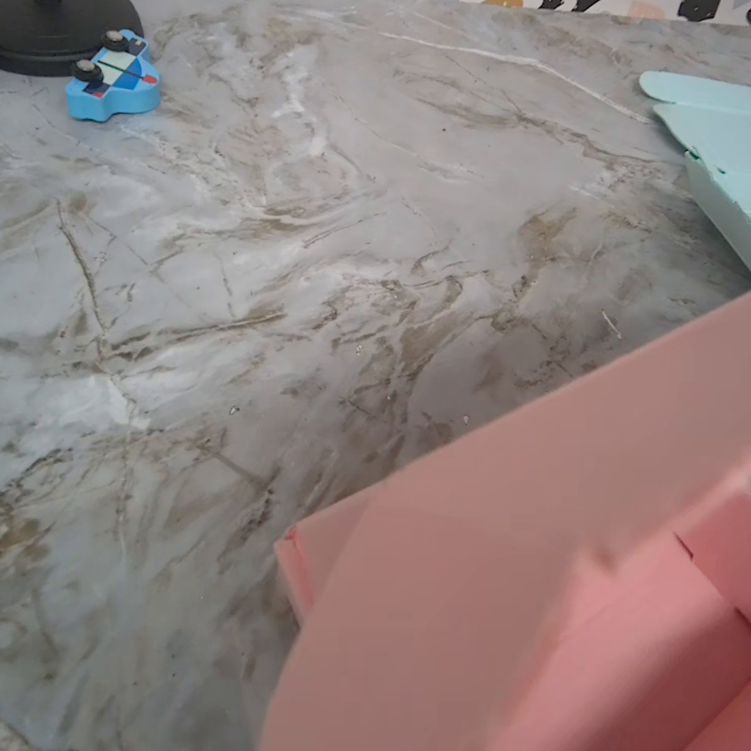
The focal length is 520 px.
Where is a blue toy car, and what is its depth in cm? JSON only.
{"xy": [114, 82], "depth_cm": 31.7}
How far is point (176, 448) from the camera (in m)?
0.209
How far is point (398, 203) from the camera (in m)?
0.321
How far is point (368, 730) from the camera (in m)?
0.068
